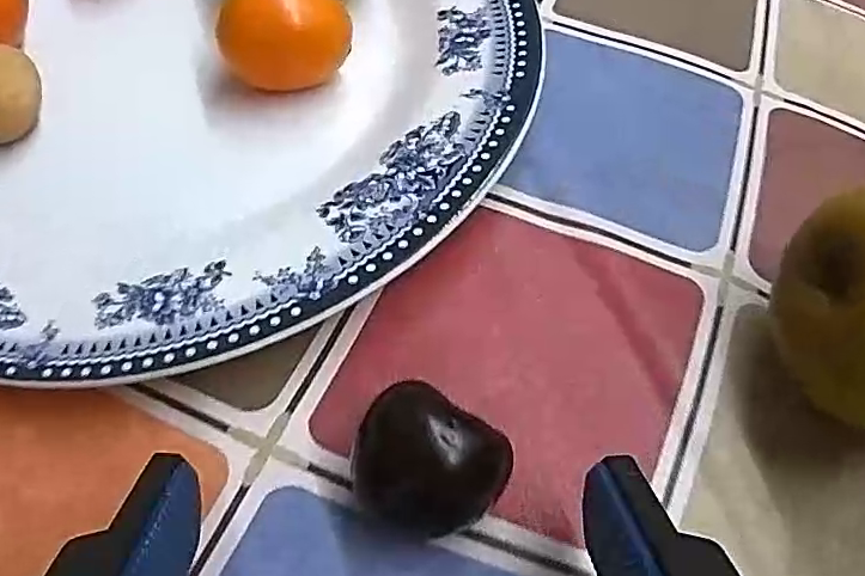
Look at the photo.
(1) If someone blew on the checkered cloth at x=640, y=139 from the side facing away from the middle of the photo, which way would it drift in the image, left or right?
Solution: left
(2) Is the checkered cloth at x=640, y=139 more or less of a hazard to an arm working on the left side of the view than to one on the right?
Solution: less
